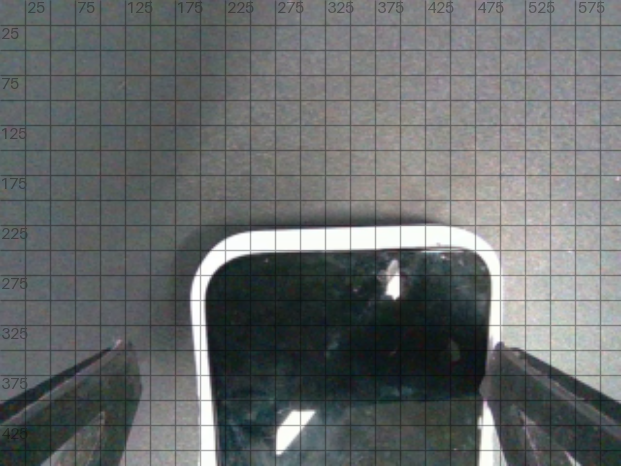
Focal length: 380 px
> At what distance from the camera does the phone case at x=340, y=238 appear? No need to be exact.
approx. 9 cm
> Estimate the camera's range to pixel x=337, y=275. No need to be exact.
approx. 9 cm
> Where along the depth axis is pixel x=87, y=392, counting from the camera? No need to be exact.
approx. 7 cm
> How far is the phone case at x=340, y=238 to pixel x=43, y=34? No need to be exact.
approx. 8 cm
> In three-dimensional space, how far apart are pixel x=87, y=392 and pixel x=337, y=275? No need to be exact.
approx. 6 cm
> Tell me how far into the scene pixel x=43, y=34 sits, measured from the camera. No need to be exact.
approx. 9 cm
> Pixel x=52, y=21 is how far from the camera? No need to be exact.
approx. 9 cm
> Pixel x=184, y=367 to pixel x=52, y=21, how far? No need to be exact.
approx. 9 cm
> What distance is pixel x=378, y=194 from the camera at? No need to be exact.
approx. 10 cm
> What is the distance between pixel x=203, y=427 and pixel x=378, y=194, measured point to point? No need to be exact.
approx. 7 cm
